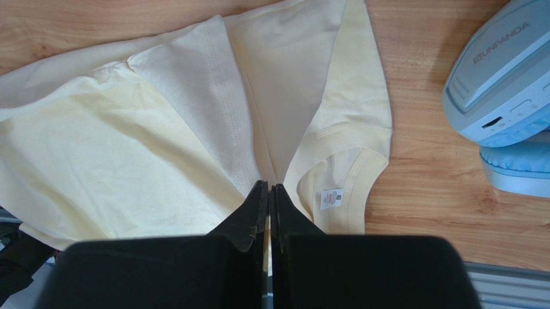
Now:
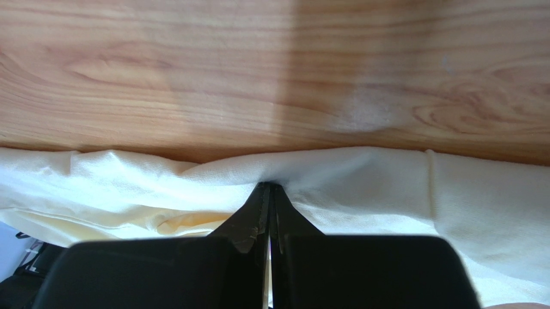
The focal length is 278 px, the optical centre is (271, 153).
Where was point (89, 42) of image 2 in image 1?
out of view
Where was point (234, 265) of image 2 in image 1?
on the gripper
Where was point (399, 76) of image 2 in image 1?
out of view
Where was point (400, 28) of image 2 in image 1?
out of view
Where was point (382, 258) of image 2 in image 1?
on the gripper
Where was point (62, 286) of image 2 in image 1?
on the gripper
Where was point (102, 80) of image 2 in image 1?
out of view
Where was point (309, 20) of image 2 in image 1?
out of view
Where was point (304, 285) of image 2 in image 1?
on the gripper
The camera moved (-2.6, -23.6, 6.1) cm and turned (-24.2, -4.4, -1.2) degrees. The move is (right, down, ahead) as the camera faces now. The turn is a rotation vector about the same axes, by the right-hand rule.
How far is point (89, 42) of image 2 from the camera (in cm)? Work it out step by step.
Same point in image 1: out of view, so can't triangulate
Depth by eye ≈ 9.2 cm
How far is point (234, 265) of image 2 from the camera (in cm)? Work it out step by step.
Same point in image 1: it moves with the camera, so can't triangulate
Depth by eye ≈ 4.5 cm
